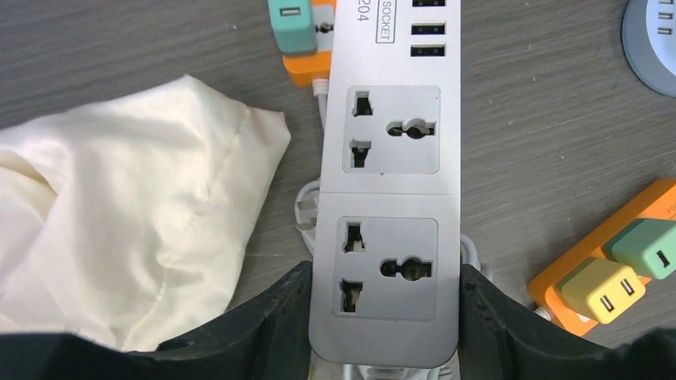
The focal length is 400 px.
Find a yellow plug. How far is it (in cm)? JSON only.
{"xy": [603, 287], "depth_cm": 26.2}
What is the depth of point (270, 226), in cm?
31.9
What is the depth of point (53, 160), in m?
0.245
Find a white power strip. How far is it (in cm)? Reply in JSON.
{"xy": [384, 304], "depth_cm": 12.5}
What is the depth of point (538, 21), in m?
0.332
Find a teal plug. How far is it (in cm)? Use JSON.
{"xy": [654, 246], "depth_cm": 26.3}
